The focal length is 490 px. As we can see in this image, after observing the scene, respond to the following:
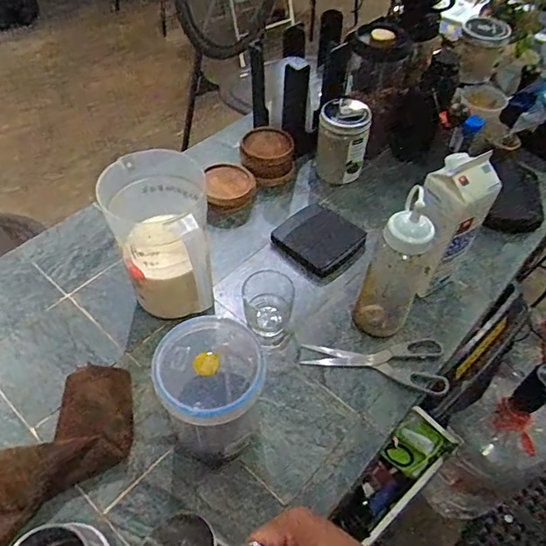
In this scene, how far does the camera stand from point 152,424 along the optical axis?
628mm

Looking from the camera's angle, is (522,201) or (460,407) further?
(460,407)

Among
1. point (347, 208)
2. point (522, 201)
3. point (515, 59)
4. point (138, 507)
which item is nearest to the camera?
point (138, 507)

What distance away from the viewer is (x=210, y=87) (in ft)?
5.199

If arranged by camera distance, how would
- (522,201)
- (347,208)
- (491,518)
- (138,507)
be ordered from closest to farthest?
(138,507)
(347,208)
(522,201)
(491,518)

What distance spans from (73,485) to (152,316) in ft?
0.796

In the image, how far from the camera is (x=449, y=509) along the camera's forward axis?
149.2cm

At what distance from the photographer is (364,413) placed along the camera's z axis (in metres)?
0.653

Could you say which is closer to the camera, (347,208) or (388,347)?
(388,347)

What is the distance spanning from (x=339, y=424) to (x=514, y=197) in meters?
0.650

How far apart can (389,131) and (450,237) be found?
42.0 centimetres

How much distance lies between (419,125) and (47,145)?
6.281 feet

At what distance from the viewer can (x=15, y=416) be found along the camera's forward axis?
0.637 m

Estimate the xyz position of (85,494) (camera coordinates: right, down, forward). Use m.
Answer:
(-0.220, 0.259, 0.575)

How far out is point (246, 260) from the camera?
83.0cm

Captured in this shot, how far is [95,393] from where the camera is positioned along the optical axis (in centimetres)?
63.5

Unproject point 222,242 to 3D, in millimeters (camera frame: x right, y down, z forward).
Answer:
(-89, -53, 862)

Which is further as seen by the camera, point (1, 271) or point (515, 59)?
point (515, 59)

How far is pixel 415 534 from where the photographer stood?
1451mm

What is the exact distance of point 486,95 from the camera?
0.976m

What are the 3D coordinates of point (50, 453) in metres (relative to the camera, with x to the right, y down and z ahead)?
(-0.259, 0.210, 0.573)

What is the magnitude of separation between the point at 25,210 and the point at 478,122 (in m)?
2.021

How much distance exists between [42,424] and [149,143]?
6.739 feet
